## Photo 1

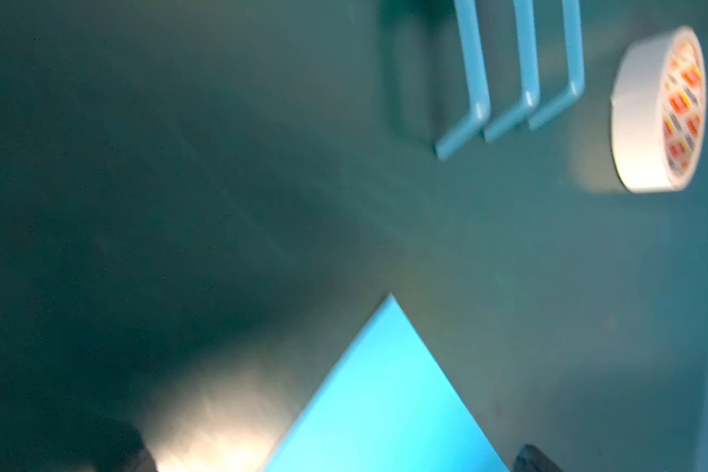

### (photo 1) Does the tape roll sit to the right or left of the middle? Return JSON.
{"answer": "right"}

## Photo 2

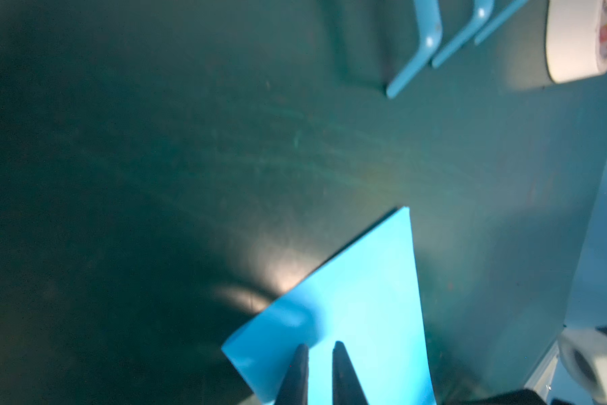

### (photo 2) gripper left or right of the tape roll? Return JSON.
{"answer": "left"}

